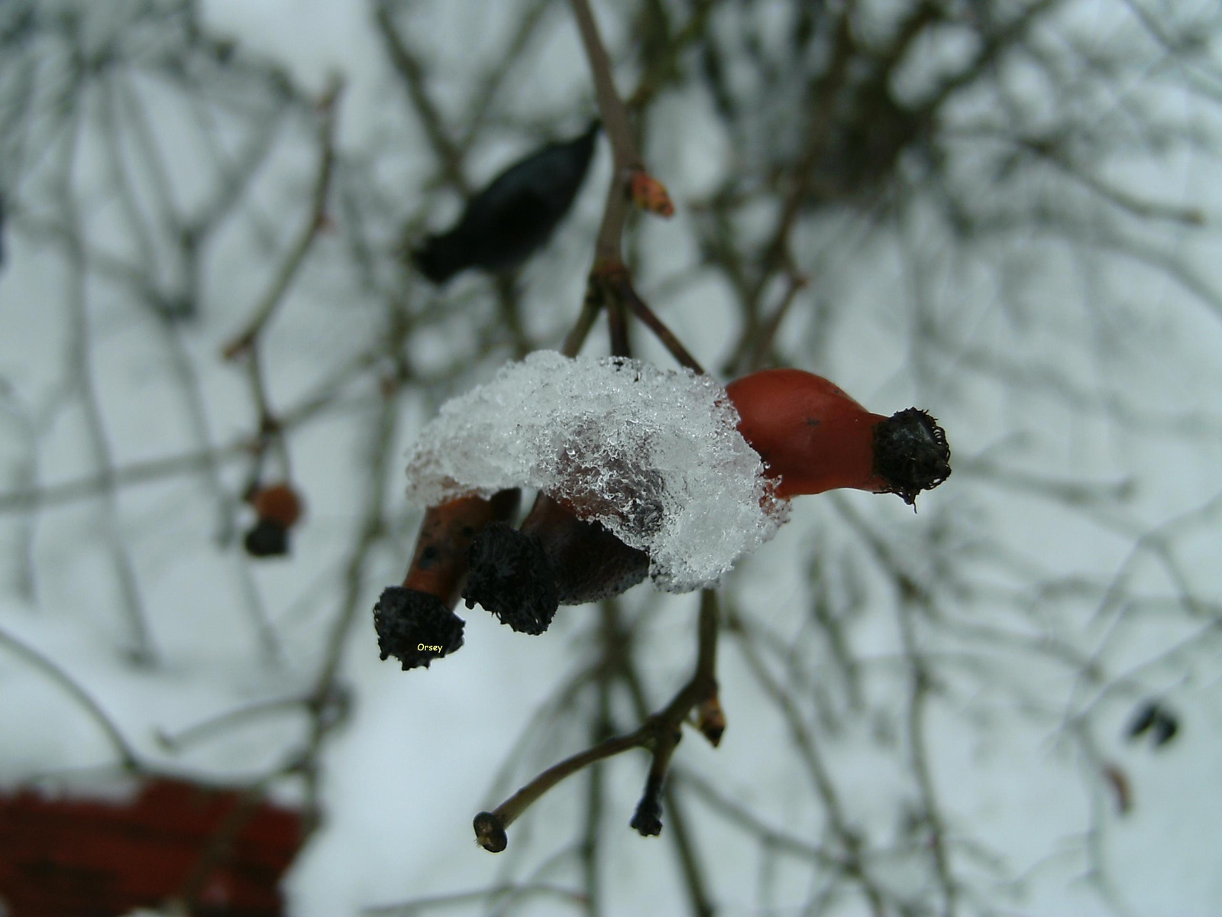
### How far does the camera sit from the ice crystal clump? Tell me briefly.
It's 8.9 centimetres away.

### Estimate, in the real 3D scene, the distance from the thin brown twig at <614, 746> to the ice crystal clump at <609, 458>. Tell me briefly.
roughly 3.7 centimetres

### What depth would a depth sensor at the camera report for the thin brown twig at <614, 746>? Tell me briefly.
Somewhere near 10.7 centimetres.

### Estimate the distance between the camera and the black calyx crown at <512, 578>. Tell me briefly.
The depth is 8.5 centimetres.

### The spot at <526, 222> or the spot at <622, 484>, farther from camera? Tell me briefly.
The spot at <526, 222> is deeper.

